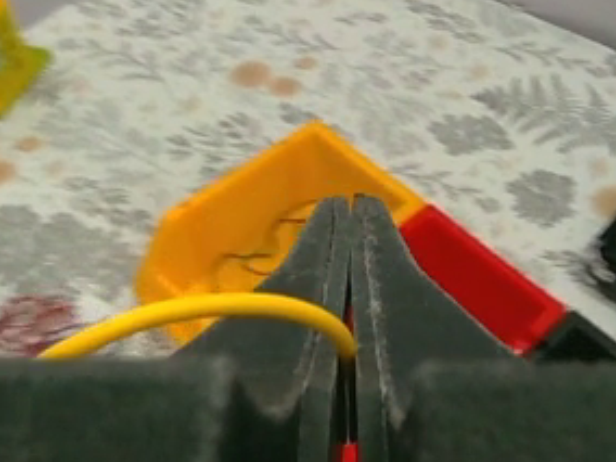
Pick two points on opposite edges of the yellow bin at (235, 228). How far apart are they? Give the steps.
Physical size ≈ 18.0 cm
Opposite edges: (139, 267), (374, 165)
Size in pixels = √((374 − 139)² + (267 − 165)²) = 256 px
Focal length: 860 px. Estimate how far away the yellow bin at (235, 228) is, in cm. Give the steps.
Depth = focal length × physical size / size in pixels = 860 × 18.0 / 256 = 60.5 cm
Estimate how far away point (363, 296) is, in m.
0.097
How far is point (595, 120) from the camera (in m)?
0.755
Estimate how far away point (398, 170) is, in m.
0.718
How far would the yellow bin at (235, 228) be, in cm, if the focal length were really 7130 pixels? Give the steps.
Depth = focal length × physical size / size in pixels = 7130 × 18.0 / 256 = 501.3 cm
